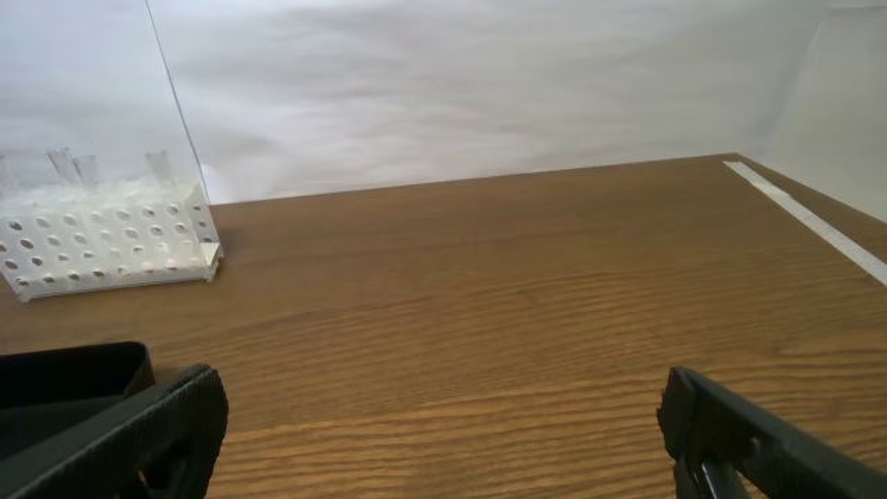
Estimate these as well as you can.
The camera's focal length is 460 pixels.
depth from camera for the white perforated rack 411 millimeters
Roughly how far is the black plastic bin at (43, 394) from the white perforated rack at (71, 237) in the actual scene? 154 millimeters
